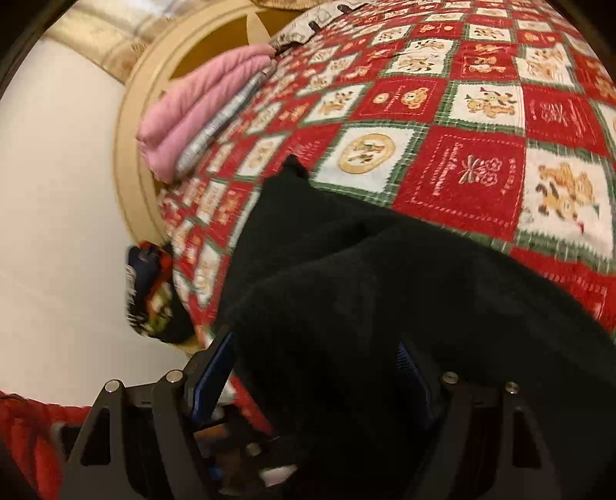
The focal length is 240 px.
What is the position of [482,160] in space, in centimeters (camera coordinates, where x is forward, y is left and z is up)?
(12.0, -12.0, 7.2)

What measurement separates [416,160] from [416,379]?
0.490ft

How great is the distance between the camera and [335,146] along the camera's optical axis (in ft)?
0.698

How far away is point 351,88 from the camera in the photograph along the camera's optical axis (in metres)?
0.248

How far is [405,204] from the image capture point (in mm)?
146

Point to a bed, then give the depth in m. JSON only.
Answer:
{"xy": [480, 162], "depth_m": 0.120}

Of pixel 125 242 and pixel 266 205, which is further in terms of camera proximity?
pixel 125 242

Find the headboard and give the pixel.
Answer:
(127, 127)

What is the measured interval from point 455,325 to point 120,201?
1156 millimetres

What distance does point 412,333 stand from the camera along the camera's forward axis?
0.106 m

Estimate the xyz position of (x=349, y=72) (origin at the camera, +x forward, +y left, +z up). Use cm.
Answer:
(27.8, -6.2, 30.4)

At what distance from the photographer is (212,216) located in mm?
356

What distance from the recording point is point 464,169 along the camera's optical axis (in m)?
0.127

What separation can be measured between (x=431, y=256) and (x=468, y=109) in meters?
0.151

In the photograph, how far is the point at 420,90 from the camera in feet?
0.576

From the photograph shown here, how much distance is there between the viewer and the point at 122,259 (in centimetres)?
85.8

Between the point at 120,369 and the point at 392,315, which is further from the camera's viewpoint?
the point at 120,369

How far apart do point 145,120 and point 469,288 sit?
0.795 metres

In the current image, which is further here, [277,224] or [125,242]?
[125,242]
